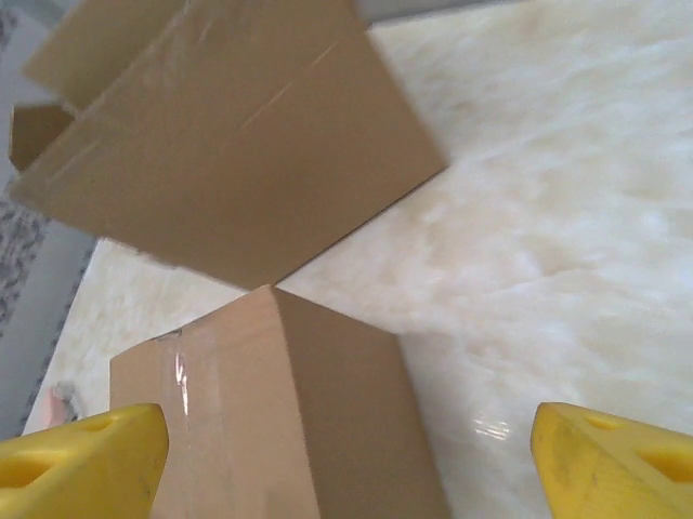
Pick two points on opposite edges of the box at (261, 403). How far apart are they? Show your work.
Actual span ≈ 20.5 cm
Opposite edges: (110, 403), (416, 403)
Span in pixels = 416 − 110 = 306 px
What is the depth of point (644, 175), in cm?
30.1
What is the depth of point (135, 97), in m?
0.228
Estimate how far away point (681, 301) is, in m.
0.269
